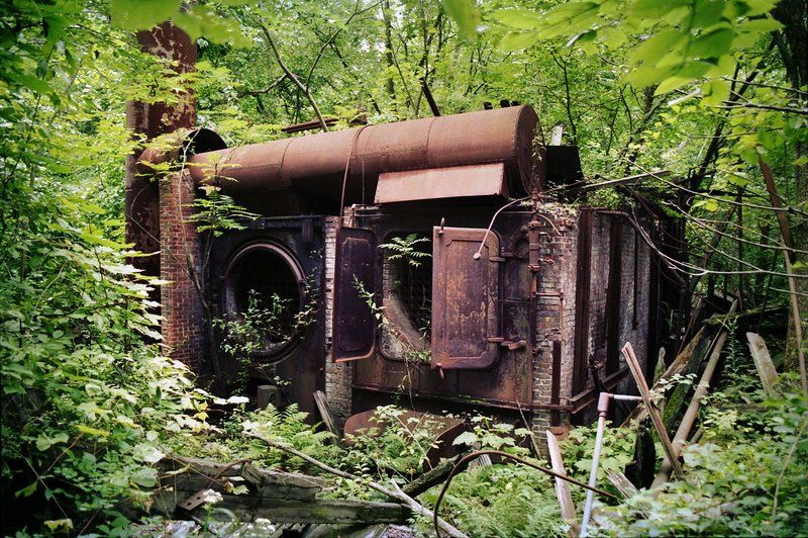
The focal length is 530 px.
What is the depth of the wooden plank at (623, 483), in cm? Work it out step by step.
Endpoints: (607, 469), (632, 496)
Real size: about 27.9 cm
Apparent size = sqrt((632 - 607)^2 + (496 - 469)^2) = 37 px
Distance from the camera = focal length * real size / apparent size = 530 * 27.9 / 37 = 399.6 cm
